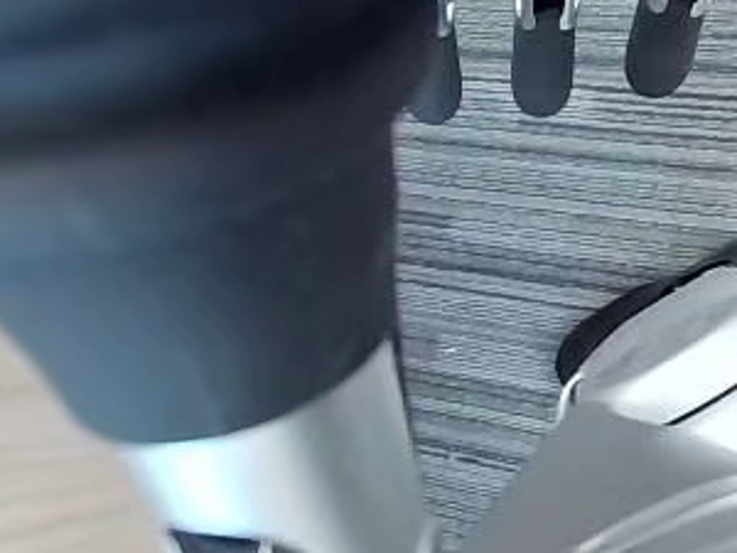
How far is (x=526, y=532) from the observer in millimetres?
166

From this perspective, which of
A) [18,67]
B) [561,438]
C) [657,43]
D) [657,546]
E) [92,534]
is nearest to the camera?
[18,67]

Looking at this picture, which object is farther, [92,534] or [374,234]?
[92,534]

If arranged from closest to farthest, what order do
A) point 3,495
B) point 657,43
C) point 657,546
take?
point 657,546
point 657,43
point 3,495

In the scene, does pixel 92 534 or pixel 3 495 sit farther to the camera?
pixel 92 534

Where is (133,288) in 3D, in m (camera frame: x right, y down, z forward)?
(-0.016, 0.001, 0.055)

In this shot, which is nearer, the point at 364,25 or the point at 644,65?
the point at 364,25

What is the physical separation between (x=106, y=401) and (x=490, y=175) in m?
0.574

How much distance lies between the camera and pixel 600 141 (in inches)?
22.84

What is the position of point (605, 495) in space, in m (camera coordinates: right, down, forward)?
(0.056, 0.052, 0.171)

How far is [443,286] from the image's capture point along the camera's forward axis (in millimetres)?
626

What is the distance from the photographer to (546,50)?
6.93 inches

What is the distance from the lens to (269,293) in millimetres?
58

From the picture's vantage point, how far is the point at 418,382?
630 millimetres

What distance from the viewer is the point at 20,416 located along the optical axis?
0.508 m

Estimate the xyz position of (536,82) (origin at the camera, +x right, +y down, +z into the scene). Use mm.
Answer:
(43, -50, 189)

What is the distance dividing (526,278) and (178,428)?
555mm

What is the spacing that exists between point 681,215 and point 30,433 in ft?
1.590

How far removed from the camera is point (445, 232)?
0.628 metres

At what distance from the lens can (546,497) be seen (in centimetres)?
18.2

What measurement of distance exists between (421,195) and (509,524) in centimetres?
48.1

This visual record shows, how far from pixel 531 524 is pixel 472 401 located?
445 mm

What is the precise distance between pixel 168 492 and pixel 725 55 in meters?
0.592
